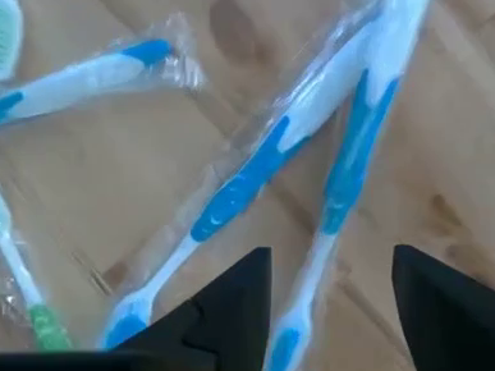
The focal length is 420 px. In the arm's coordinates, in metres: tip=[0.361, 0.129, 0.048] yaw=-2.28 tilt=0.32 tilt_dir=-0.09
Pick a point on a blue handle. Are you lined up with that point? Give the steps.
Blue handle: at (349, 169)
Where the gripper would land: (352, 222)
Offset right in the image ≈ -0.001 m
Offset up in the image ≈ 0.021 m
Image right, in the arm's axes = (cos(yaw), sin(yaw)) = (cos(-2.28), sin(-2.28)) = (-0.651, -0.759)
Image up, in the arm's axes = (-sin(yaw), cos(yaw)) = (0.759, -0.651)
Move = offset right × image right + offset up × image up = -0.001 × (-0.651, -0.759) + 0.021 × (0.759, -0.651) = (0.017, -0.013) m
New position = tip + move = (0.361, 0.129) + (0.017, -0.013) = (0.378, 0.116) m
Distance to move = √(0.017² + (-0.013)²) = 0.021 m
Lined up (within 0.02 m)? 0.021 ≥ 0.02, so no
